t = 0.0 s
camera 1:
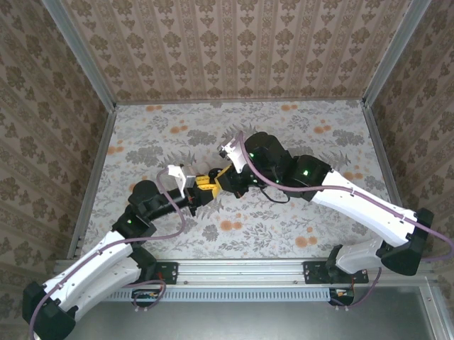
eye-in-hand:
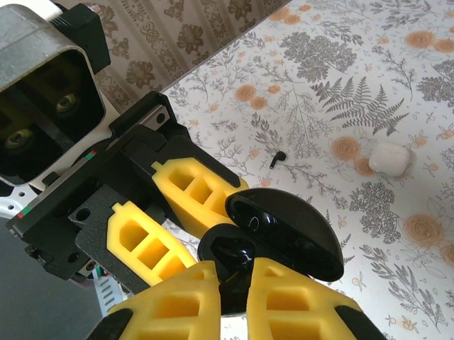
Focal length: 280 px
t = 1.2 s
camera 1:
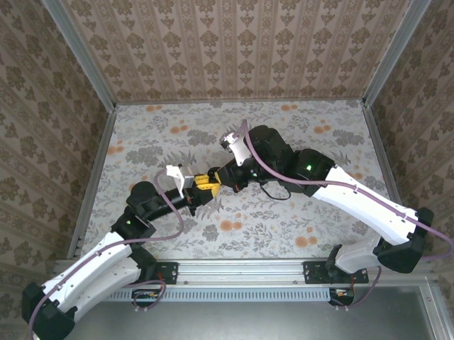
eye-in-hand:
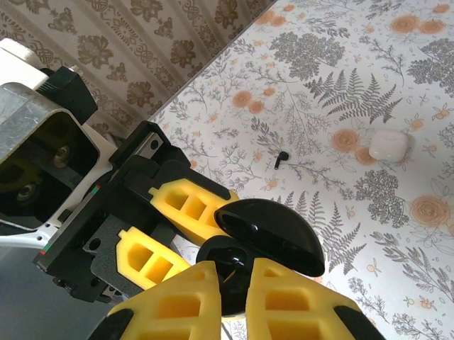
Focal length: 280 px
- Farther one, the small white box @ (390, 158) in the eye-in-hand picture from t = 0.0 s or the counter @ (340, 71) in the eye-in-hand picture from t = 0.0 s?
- the counter
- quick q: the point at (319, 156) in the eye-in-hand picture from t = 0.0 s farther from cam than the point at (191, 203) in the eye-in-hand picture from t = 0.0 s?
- yes
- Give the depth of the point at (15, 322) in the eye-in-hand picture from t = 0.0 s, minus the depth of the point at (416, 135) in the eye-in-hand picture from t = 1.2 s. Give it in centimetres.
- 7.1 cm
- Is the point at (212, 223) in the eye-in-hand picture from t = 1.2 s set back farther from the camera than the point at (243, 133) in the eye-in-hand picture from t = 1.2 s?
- no
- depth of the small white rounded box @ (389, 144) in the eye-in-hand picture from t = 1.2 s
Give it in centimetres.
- about 38.1 cm
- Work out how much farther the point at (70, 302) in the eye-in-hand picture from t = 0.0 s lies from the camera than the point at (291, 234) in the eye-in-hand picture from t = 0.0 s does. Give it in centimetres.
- about 35.2 cm
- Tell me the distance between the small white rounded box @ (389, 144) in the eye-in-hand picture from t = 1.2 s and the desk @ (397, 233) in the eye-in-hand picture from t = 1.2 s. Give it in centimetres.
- about 12.0 cm
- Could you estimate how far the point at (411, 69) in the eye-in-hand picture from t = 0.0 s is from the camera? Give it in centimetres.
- about 44.0 cm
